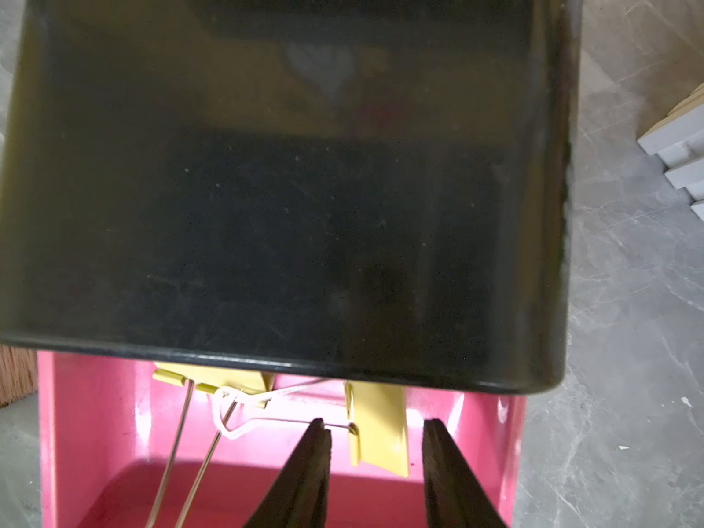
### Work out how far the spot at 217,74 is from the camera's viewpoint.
Depth: 9.3 cm.

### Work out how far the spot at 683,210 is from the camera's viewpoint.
Depth: 24.7 cm.

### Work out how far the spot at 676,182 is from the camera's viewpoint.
Depth: 24.4 cm.

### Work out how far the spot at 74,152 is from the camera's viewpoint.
Depth: 9.5 cm.

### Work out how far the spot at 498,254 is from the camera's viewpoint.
Depth: 8.1 cm.

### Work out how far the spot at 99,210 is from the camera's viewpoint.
Depth: 9.3 cm.

